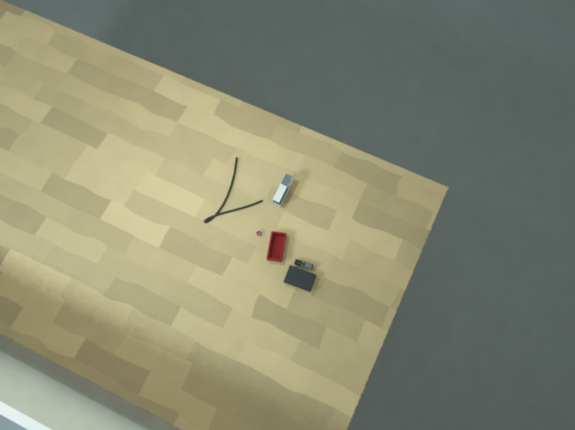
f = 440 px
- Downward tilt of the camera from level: 72 degrees
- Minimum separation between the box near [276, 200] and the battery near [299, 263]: 6.2 in
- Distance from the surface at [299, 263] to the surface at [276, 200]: 7.2 in
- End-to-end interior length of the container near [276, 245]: 2.7 in
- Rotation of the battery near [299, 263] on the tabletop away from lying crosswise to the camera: 18 degrees
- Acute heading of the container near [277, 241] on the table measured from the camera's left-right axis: 80 degrees
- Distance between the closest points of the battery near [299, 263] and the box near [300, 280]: 0.3 in
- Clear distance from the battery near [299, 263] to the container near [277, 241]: 1.3 in
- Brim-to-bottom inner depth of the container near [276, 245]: 0.5 in
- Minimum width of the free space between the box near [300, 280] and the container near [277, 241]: 1.0 in
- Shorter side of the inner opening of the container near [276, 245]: 1.3 in
